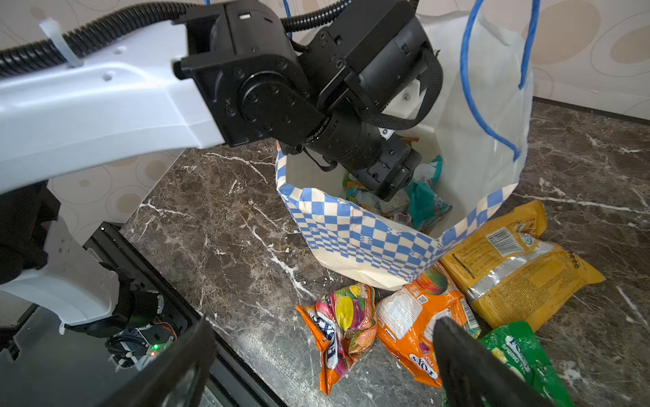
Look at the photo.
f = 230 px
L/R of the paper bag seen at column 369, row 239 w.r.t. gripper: right
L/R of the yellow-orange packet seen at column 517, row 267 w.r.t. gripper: right
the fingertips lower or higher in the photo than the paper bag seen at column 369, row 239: lower
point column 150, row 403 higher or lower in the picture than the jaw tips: lower
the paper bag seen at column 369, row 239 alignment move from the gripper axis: 45 millimetres to the right, then 48 millimetres down
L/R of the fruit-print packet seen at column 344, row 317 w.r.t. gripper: right
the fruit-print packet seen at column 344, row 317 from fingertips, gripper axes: 29 millimetres to the right, then 205 millimetres down, then 169 millimetres forward
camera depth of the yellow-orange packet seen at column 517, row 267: 342 millimetres
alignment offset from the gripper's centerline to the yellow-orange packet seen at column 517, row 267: 290 millimetres to the right, then 147 millimetres down
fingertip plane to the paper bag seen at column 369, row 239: 130 millimetres
